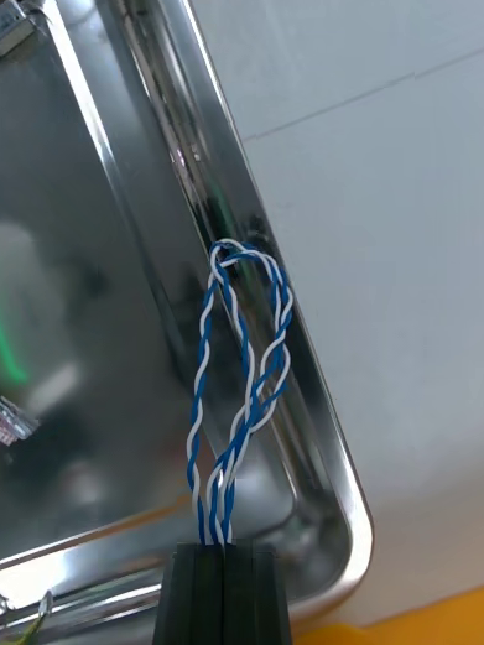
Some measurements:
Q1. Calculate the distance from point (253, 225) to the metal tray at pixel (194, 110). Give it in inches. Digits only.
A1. 2.0

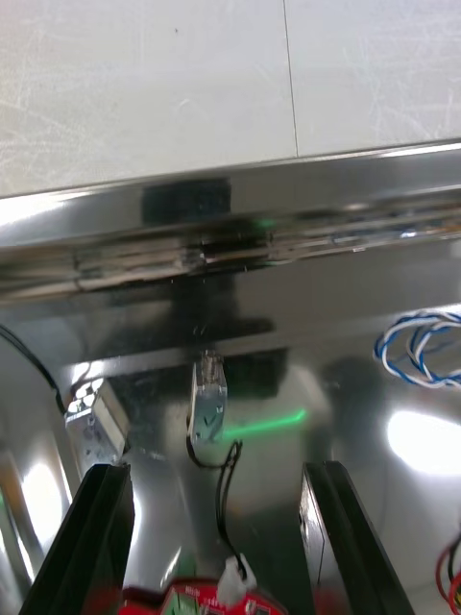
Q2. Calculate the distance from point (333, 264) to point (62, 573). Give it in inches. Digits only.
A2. 4.2

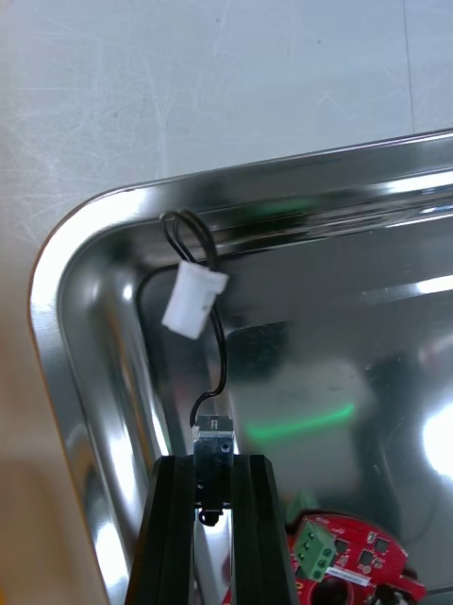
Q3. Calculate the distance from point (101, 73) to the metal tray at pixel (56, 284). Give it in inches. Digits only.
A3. 3.1

